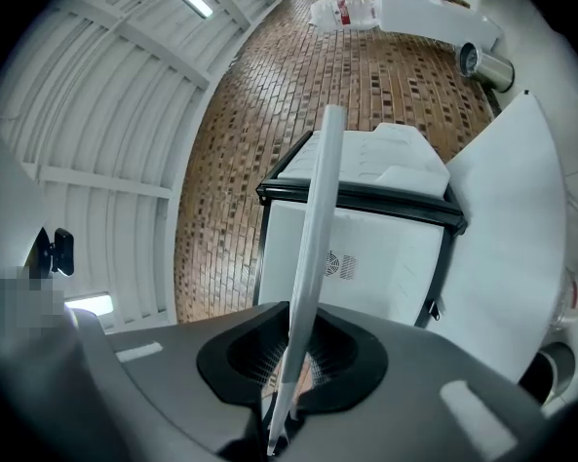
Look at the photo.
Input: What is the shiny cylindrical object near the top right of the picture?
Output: a metal cup or can
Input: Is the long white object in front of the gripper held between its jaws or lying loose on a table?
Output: held between its jaws
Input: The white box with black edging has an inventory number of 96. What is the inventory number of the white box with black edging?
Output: 96
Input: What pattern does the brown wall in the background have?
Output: brickwork
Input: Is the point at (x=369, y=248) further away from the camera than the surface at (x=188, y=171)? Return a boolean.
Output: False
